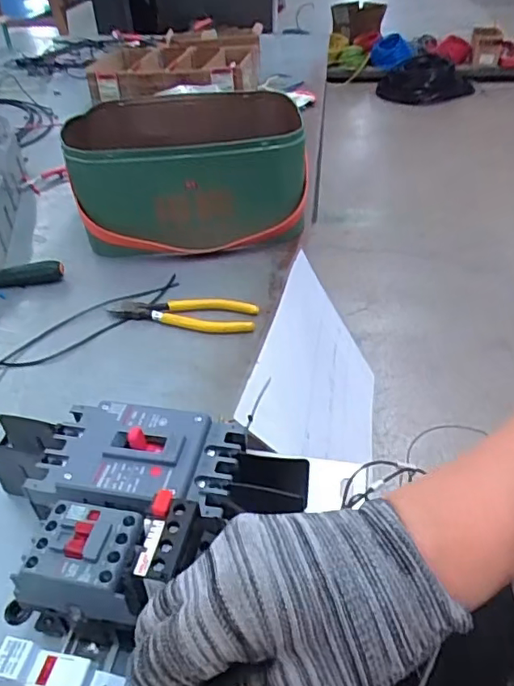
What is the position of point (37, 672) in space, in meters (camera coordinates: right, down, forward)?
(-0.107, 0.161, 0.269)

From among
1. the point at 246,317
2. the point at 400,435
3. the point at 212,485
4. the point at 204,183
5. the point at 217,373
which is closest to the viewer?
the point at 212,485

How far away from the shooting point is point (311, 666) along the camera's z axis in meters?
0.194

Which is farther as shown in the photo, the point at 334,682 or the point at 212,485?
the point at 212,485

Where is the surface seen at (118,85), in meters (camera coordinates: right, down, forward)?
(-0.278, -0.517, 1.103)

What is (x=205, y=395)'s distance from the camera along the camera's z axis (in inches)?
20.33

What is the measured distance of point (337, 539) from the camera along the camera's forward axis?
21.6 cm

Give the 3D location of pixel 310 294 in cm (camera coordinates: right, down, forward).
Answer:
(6.4, -5.7, 65.3)

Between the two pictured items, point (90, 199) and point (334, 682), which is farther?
point (90, 199)

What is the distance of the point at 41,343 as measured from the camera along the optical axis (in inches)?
22.52

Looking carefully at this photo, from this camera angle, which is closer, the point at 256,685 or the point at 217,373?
the point at 256,685

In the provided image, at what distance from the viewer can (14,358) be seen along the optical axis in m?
0.553

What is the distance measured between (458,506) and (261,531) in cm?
8.6

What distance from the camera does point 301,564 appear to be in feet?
0.661

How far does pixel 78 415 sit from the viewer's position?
1.334ft

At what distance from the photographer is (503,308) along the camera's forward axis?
1.691 metres

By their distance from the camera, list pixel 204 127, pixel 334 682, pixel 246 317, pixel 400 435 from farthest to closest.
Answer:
pixel 400 435 → pixel 204 127 → pixel 246 317 → pixel 334 682

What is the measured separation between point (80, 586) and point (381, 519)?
16.3 centimetres

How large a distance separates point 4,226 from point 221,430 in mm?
515

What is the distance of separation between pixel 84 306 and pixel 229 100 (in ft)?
1.198

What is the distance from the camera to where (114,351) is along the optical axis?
0.561 meters

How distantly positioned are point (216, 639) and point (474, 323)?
63.31 inches

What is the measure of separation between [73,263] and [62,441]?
14.01 inches
